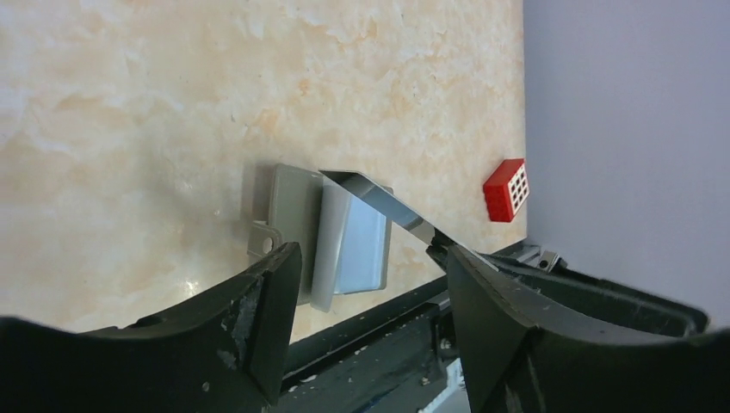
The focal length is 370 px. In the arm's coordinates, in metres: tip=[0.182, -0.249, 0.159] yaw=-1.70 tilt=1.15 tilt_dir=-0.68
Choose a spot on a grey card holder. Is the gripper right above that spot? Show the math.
Grey card holder: at (293, 207)
Where the gripper would land: (202, 238)
Error right in the picture ≈ 0.055 m
Error up in the picture ≈ 0.020 m
Picture right, in the arm's axes = (cos(yaw), sin(yaw)) = (cos(-1.70), sin(-1.70)) = (-0.129, -0.992)
Picture up, in the arm's axes = (-sin(yaw), cos(yaw)) = (0.992, -0.129)
Move = error right × picture right + error up × picture up = 0.055 × (-0.129, -0.992) + 0.020 × (0.992, -0.129) = (0.013, -0.057) m
Target = tip + move = (0.182, -0.249) + (0.013, -0.057) = (0.195, -0.306) m
Length of the move = √(0.013² + (-0.057)²) = 0.058 m
Lined up (within 0.02 m)? 0.058 ≥ 0.02, so no
